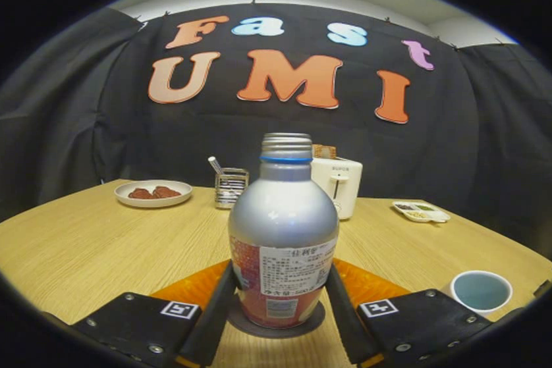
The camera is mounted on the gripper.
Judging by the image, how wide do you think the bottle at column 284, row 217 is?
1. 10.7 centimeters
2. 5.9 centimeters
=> 2.
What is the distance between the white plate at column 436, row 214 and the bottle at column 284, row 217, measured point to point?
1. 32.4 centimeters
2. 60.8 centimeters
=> 2.
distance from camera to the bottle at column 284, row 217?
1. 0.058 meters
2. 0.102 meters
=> 2.
